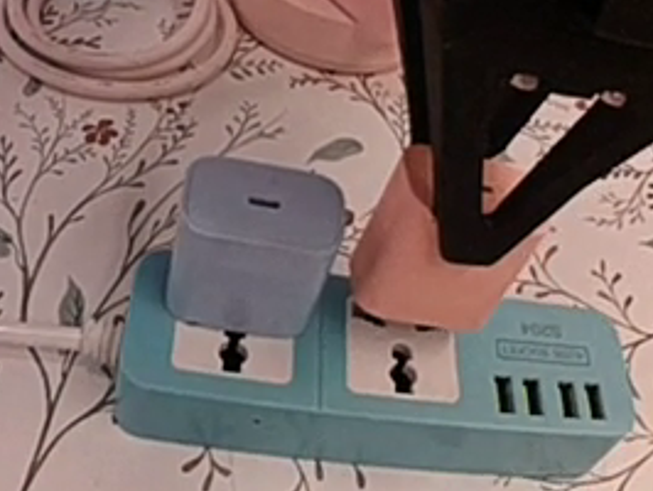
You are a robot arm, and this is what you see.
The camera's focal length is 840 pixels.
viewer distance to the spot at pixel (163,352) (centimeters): 23
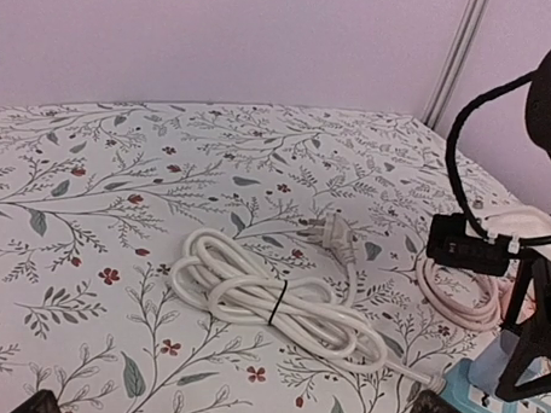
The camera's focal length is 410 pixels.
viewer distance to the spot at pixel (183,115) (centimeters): 57
